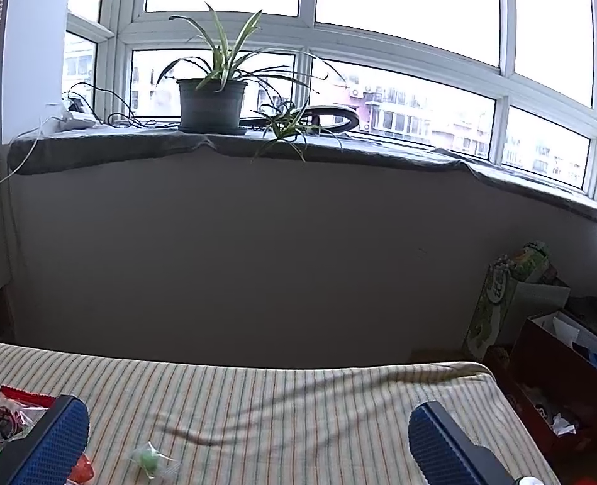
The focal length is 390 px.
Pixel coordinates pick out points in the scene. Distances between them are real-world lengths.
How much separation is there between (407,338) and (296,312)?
28.2 centimetres

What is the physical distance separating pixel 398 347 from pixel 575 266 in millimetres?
564

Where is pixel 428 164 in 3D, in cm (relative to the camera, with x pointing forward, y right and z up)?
(74.5, 26.3, 16.1)

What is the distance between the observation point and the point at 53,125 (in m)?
0.844

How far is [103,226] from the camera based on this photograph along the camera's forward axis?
2.327ft

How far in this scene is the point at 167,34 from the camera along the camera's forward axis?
1267 millimetres

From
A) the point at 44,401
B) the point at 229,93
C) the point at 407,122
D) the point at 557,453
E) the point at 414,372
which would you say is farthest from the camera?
the point at 407,122

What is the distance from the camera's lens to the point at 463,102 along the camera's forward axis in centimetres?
149.8

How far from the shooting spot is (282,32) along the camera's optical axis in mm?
1320

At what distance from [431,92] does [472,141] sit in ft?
0.928

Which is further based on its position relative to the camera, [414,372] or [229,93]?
[229,93]

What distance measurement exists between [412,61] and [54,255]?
4.662ft

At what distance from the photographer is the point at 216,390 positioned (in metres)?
0.320

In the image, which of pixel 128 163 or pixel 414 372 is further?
pixel 128 163

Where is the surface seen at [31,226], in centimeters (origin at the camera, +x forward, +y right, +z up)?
(69.1, -56.6, 5.2)

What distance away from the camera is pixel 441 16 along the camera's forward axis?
138.0cm

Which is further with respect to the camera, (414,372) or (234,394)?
(414,372)

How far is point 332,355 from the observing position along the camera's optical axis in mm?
863

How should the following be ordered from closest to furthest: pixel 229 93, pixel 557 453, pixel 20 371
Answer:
pixel 20 371 → pixel 557 453 → pixel 229 93

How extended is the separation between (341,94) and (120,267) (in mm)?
1089

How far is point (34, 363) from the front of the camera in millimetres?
301

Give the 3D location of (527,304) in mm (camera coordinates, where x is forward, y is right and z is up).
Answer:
(744, 512, -119)

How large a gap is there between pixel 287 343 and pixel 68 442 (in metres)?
0.777
